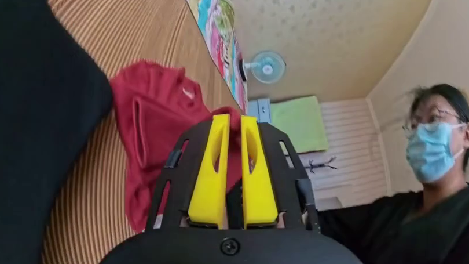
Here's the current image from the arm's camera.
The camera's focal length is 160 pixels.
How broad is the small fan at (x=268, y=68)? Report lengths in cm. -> ~37.3cm
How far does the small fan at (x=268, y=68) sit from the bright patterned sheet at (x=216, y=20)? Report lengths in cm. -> ~87.3cm
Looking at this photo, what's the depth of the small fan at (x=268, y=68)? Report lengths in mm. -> ~1719mm
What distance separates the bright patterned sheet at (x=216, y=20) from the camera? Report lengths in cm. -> ~100.4cm
